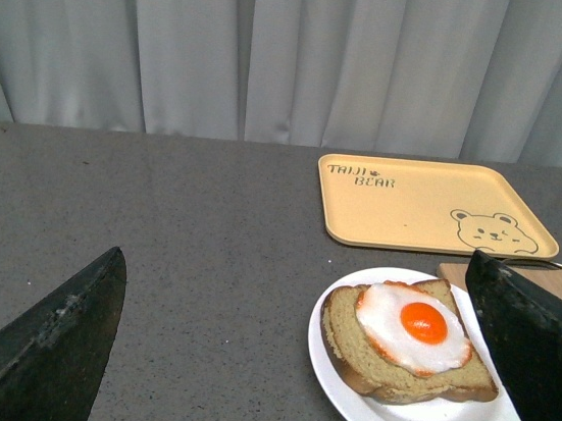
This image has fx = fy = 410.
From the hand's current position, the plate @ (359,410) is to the right.
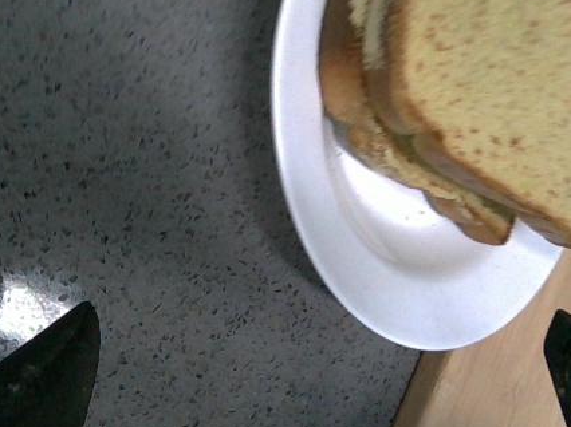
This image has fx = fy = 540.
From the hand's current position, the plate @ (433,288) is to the right.
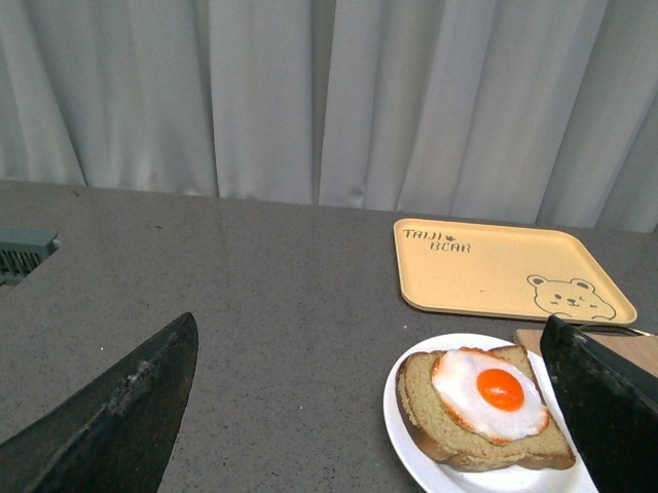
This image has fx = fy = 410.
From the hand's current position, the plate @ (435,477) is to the right.
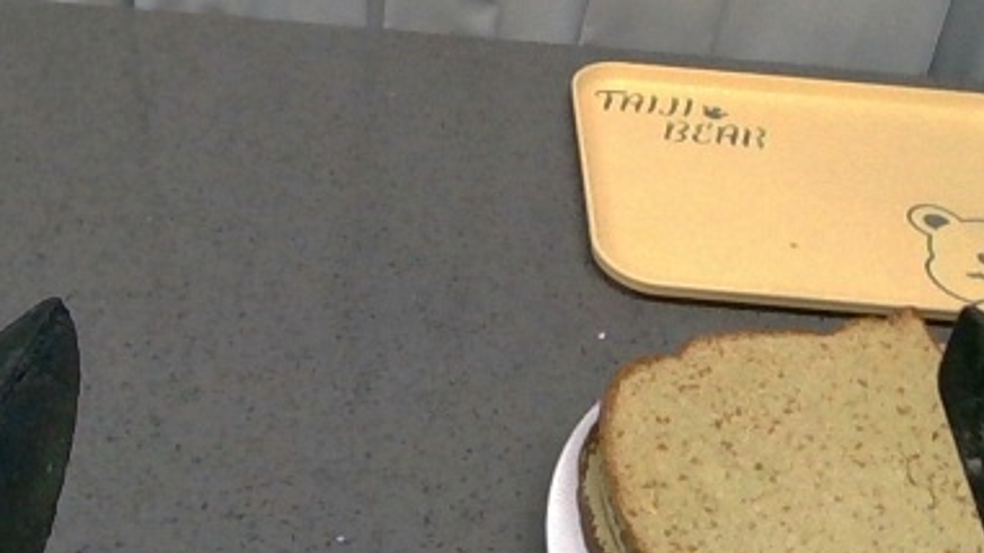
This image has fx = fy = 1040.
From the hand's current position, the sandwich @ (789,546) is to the right.
